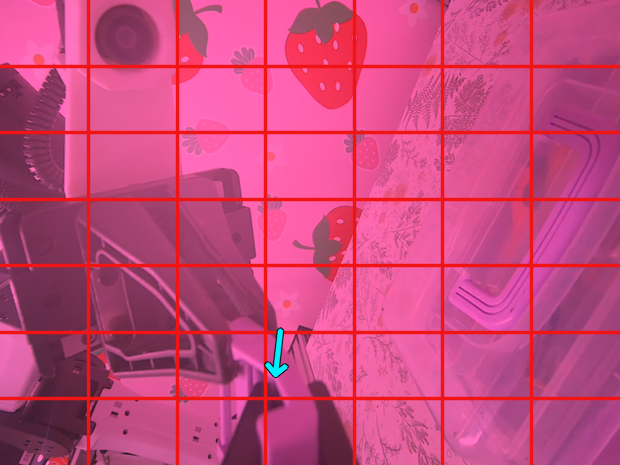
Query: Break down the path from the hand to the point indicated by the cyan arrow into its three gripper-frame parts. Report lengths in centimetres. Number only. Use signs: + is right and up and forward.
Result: -0.2, 1.8, -0.5
